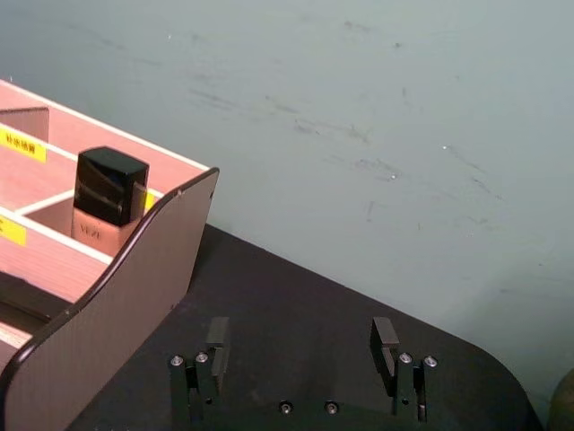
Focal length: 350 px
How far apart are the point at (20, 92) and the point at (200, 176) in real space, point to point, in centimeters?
around 19.6 cm

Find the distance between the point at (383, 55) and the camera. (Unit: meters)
around 0.373 m

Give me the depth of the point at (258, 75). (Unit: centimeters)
around 41.6 cm

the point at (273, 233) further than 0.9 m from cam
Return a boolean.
false

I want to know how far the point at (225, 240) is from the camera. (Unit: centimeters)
around 46.5 cm

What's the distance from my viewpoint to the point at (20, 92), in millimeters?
around 313 mm

